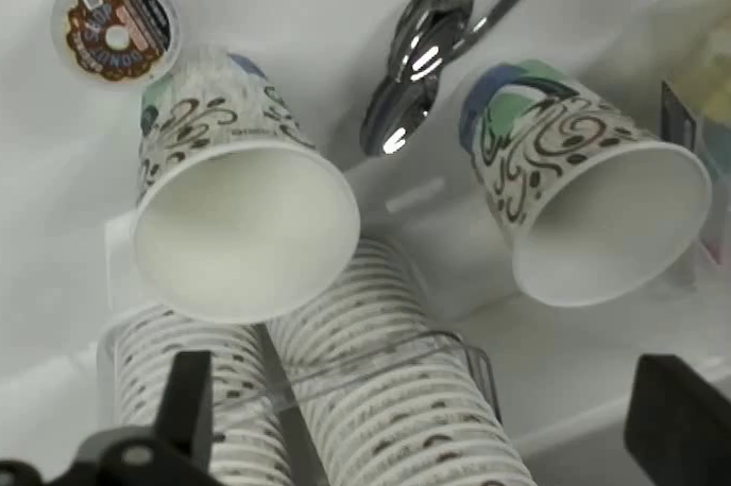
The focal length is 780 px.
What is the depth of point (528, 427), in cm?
45.9
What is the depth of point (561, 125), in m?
0.332
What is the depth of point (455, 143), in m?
0.424
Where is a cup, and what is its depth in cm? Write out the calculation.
Location: (598, 191)
Edge pixels: (460, 130), (671, 262)
Span in the image = sqrt((671 - 460)**2 + (262 - 130)**2) = 249 px
Actual span ~ 11.6 cm
Depth = focal length * actual span / span in the image = 780 * 11.6 / 249 = 36.3 cm
